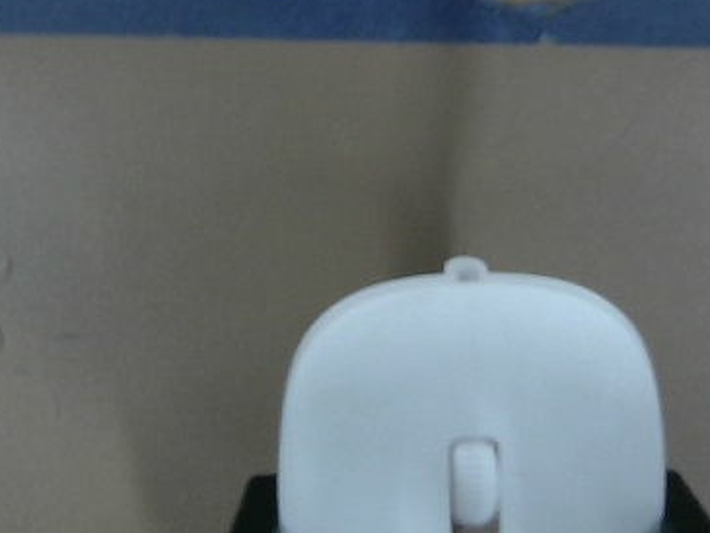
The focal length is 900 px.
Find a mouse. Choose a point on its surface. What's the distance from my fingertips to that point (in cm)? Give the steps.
Where the fingertips would meet: pixel (463, 524), depth: about 16.0 cm
Mouse: pixel (471, 434), depth: about 12.6 cm
Ahead = object depth - fingertip depth = 12.6 - 16.0 = -3.4 cm
Right of the fingertips: about -0.1 cm
Down from the fingertips: about -2.5 cm
Distance = sqrt(ahead^2 + right^2 + down^2) = sqrt((-3.4)^2 + (-0.1)^2 + (-2.5)^2) = 4.2 cm
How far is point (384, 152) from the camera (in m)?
0.17
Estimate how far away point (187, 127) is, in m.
0.17
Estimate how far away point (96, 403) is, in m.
0.18
